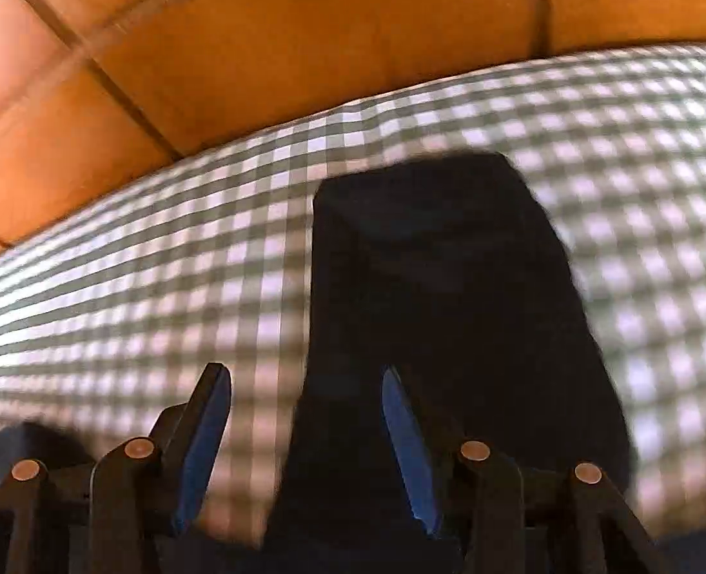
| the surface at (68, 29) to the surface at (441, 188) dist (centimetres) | 32.9 |
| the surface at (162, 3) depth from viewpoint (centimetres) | 22.3 |
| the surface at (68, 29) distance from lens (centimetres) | 21.6 |
